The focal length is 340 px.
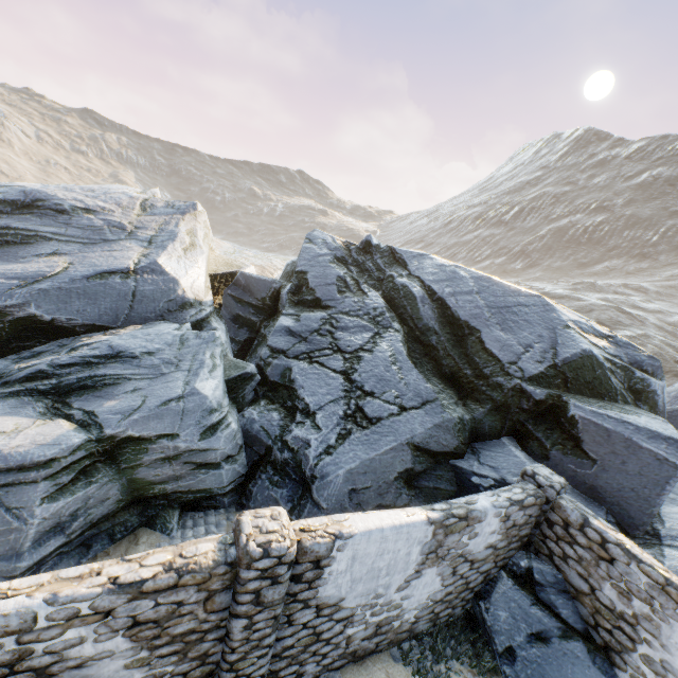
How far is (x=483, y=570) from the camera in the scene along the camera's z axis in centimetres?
684

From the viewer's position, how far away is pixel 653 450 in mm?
7707

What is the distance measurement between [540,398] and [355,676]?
24.2ft

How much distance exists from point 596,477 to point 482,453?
8.50 feet

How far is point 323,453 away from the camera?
25.4ft

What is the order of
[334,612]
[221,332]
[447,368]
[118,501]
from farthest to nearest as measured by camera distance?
[221,332] → [447,368] → [118,501] → [334,612]

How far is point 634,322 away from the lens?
29266 millimetres

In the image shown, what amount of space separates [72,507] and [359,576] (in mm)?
5464

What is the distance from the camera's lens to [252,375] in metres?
10.7

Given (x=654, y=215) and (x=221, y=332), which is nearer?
(x=221, y=332)

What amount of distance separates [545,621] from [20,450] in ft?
33.0

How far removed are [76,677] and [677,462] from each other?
36.3ft

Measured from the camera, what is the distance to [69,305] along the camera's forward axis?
995 centimetres

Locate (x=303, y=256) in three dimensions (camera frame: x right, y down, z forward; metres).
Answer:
(-1.49, -3.45, 14.26)

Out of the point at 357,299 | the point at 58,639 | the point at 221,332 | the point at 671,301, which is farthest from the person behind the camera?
the point at 671,301

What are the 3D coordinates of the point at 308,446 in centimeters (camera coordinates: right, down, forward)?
(-71, 254, 800)

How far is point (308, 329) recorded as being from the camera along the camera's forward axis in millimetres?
11023

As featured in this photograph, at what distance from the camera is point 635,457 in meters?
7.88

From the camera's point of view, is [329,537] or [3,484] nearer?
[329,537]

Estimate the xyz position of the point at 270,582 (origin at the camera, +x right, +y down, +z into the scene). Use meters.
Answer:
(-0.86, 3.05, 4.25)

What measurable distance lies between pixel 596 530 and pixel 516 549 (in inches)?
63.8

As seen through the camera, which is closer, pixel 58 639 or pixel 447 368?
pixel 58 639

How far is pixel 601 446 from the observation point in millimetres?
8219
